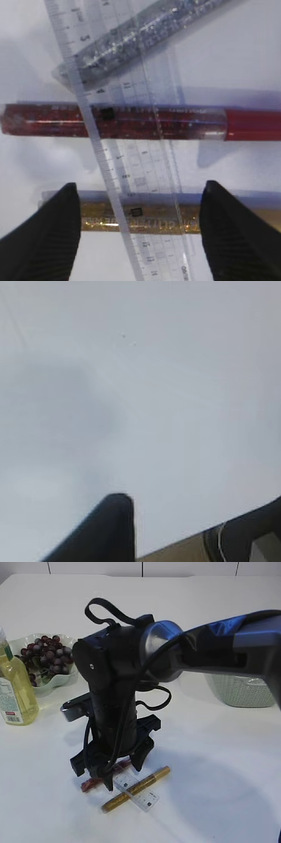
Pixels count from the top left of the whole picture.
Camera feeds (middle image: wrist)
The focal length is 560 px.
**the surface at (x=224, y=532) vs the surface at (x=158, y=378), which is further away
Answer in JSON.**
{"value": "surface at (x=224, y=532)"}

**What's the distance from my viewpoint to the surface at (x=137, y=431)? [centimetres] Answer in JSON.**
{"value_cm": 35.2}

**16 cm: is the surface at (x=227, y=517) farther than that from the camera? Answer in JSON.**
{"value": true}

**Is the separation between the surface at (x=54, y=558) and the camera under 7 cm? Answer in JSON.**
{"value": false}

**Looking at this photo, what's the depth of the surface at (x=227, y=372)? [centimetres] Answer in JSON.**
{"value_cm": 34.6}

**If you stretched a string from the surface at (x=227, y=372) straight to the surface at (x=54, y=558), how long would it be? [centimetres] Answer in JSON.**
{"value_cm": 26.5}

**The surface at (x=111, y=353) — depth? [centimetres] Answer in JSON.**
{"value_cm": 35.2}

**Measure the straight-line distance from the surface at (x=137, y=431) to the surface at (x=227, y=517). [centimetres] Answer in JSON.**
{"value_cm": 7.7}

